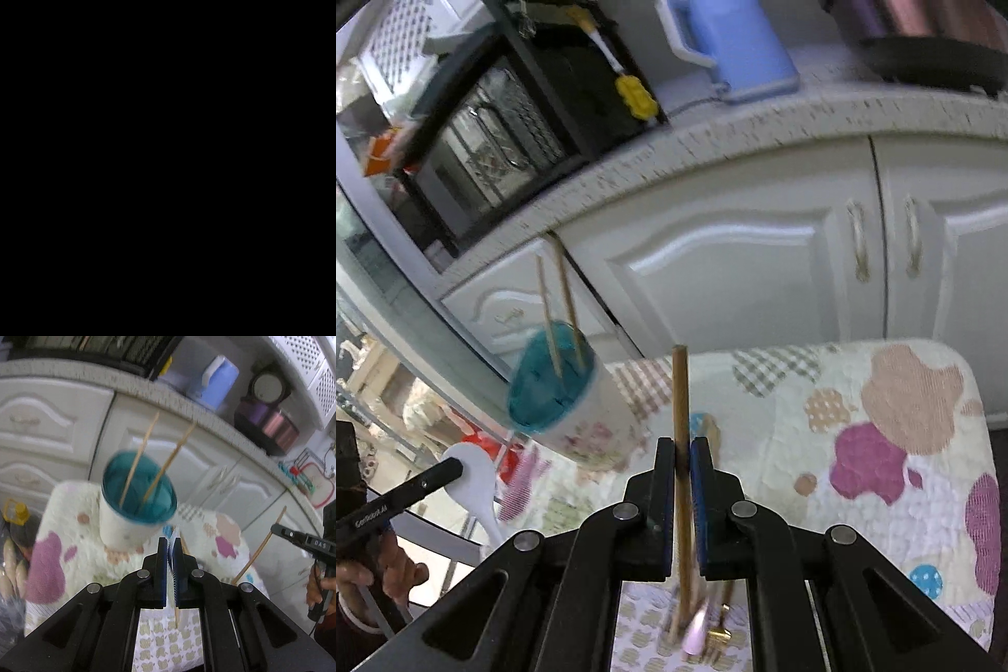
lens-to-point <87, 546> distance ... 25 cm
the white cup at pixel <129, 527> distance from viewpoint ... 20 cm
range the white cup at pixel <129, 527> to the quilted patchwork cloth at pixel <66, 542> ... 13 cm
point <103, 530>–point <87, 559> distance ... 6 cm
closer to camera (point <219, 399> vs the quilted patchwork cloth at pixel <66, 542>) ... The quilted patchwork cloth at pixel <66, 542>
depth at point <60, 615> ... 4 cm
